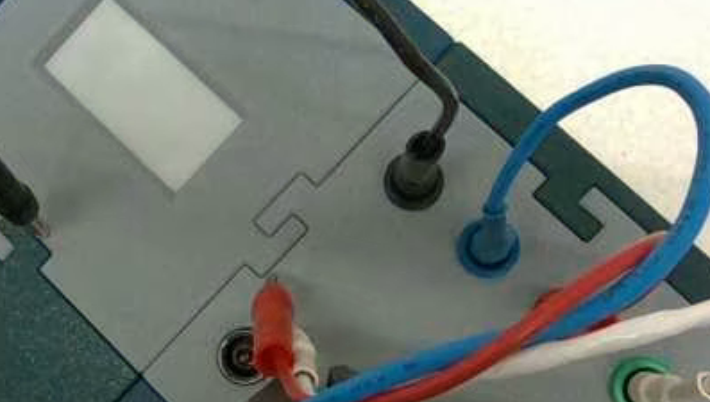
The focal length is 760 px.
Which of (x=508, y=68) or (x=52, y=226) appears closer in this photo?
(x=52, y=226)

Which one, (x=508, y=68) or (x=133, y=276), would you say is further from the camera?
(x=508, y=68)

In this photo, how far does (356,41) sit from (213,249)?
60 mm

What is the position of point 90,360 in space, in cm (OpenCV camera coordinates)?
(-6.4, 3.9, 17.6)

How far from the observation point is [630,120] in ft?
0.86

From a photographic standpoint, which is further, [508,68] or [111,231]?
[508,68]

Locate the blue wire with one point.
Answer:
[703,138]

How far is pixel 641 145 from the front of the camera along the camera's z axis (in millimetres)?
260

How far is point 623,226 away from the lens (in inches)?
6.99

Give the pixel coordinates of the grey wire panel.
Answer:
(351,254)

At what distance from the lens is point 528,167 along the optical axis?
7.09 inches

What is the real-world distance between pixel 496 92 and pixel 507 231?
34 millimetres

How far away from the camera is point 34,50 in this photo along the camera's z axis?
188mm

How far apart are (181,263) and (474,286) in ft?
0.23

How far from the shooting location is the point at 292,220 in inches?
7.07

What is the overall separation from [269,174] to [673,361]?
9.9 cm

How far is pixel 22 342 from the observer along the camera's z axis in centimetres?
17.8

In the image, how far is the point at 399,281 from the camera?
17.7 cm

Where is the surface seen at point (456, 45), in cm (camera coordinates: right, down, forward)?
(2.3, -3.6, 18.5)
